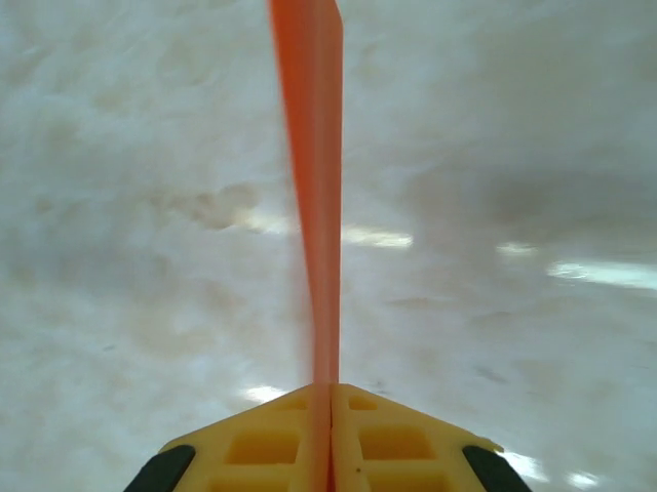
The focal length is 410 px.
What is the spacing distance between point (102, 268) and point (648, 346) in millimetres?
295

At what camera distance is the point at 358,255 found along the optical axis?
0.206 metres

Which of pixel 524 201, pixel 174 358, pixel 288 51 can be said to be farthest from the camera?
pixel 174 358

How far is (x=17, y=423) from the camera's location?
0.289 m

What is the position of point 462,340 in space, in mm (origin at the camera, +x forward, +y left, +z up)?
(191, -64, -43)

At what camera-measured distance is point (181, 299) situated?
23.9 centimetres

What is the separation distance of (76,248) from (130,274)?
1.87 inches

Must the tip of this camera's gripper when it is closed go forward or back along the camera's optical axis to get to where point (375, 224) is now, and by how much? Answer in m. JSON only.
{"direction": "forward", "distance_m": 0.109}

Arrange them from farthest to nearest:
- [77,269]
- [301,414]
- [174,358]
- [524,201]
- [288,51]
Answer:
[77,269]
[174,358]
[288,51]
[524,201]
[301,414]

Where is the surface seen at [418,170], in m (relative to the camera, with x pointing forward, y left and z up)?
(0.195, -0.043, 0.039)

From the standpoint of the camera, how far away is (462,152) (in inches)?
7.41

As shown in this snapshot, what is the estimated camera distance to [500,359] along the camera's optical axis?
187 mm

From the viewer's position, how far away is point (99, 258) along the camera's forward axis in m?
0.257

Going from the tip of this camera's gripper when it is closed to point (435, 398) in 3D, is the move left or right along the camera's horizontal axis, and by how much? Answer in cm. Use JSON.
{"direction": "right", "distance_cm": 5.2}

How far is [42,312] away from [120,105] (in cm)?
15.2

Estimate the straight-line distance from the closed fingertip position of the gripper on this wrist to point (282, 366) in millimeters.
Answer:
134

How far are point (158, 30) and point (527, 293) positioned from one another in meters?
0.249

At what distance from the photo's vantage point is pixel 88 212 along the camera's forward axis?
0.258 meters

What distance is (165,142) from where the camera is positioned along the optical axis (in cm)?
23.8

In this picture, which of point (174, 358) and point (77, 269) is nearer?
point (174, 358)

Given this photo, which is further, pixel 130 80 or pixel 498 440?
pixel 130 80

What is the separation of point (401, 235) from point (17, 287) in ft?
0.889

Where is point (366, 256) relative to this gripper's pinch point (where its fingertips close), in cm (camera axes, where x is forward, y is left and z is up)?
(11.1, -1.9, 3.2)

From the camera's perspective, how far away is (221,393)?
23.4 centimetres

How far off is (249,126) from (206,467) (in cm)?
19.3

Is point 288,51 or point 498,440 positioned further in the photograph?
point 288,51

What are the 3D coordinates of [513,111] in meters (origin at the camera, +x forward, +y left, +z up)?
(0.181, -0.083, 0.063)
